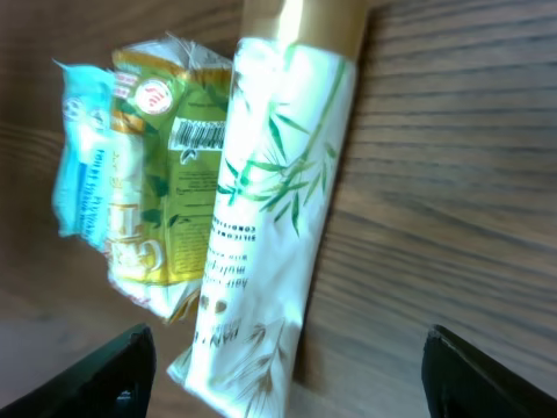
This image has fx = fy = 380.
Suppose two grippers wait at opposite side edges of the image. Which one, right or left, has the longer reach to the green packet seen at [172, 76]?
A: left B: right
B

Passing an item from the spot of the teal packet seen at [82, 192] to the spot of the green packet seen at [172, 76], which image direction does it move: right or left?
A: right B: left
A

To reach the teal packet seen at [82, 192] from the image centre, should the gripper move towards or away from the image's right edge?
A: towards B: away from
B

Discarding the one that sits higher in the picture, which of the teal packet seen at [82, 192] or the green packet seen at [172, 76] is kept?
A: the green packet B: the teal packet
B

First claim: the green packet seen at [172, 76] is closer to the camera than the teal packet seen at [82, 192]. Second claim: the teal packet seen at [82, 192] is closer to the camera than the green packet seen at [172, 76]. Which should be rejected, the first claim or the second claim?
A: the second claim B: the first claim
A

